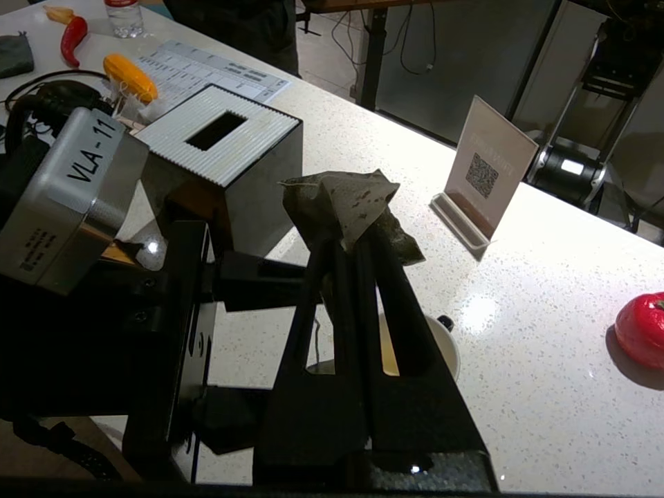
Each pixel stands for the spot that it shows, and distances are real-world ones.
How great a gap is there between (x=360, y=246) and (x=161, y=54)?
2.969 feet

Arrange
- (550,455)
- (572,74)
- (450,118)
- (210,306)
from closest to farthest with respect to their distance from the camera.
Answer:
(210,306)
(550,455)
(572,74)
(450,118)

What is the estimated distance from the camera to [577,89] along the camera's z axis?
4.150 ft

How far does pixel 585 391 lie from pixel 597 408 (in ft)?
0.059

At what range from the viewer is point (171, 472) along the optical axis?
5.96 inches

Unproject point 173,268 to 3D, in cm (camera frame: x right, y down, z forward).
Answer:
(-7.2, 0.9, 19.6)

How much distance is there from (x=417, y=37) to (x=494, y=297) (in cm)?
161.3

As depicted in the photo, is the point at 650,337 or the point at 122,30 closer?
the point at 650,337

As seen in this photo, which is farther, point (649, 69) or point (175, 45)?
point (649, 69)

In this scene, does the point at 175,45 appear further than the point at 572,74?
No

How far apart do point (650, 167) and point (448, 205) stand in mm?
1473

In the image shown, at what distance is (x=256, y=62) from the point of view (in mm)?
838

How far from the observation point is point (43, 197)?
4.76 inches

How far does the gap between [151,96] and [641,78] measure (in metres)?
1.224

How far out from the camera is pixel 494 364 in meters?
0.476

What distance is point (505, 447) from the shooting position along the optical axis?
0.422 meters

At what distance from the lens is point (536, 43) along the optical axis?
1622 mm

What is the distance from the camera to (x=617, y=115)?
1.274m

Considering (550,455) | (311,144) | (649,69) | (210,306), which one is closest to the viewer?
(210,306)

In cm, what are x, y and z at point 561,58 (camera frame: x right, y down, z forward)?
(81.6, -68.0, 161.0)

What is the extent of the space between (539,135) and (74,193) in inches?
74.00

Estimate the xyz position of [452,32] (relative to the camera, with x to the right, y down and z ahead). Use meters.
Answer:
(0.467, -0.850, 1.760)

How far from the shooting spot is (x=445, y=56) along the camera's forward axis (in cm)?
183.5
